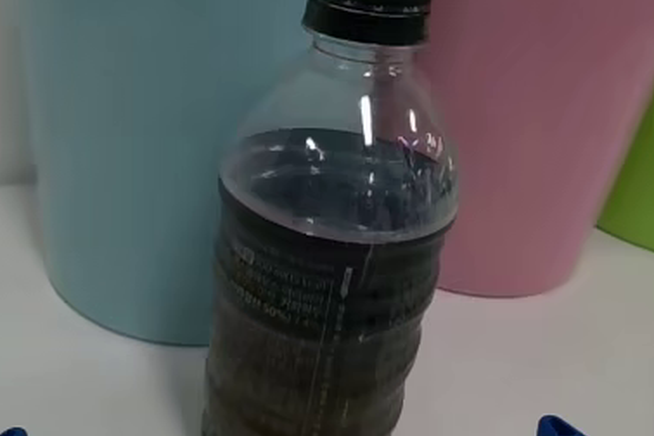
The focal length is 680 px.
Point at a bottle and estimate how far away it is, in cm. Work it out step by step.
Position in the image: (336, 215)
Opposite edges: (222, 220), (443, 236)
Size in pixels = sqrt((443 - 222)**2 + (236 - 220)**2) = 222 px
Real size ~ 6.0 cm
Depth = focal length * real size / size in pixels = 680 * 6.0 / 222 = 18.4 cm
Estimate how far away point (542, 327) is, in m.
0.349
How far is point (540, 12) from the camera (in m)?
0.286
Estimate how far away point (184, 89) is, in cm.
24.0
